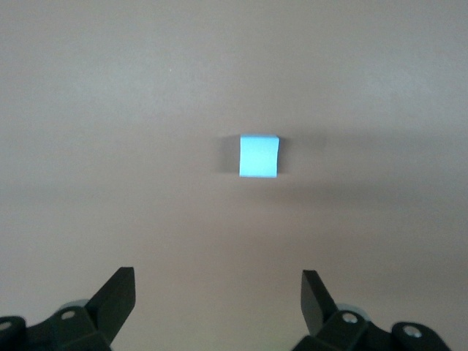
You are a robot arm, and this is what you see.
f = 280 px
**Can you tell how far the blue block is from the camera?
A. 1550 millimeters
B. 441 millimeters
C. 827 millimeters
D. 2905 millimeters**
B. 441 millimeters

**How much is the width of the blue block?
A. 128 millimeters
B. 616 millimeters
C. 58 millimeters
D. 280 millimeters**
C. 58 millimeters

